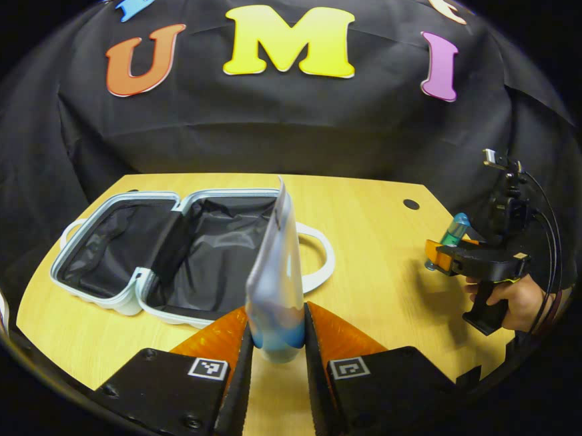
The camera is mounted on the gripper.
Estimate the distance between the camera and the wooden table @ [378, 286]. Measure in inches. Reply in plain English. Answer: Estimated at 13.2 in.
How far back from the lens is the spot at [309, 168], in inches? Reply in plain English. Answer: It's roughly 24.5 in from the lens.
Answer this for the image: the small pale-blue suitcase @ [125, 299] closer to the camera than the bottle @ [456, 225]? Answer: Yes
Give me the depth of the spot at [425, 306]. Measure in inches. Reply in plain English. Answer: 11.7 in from the camera.
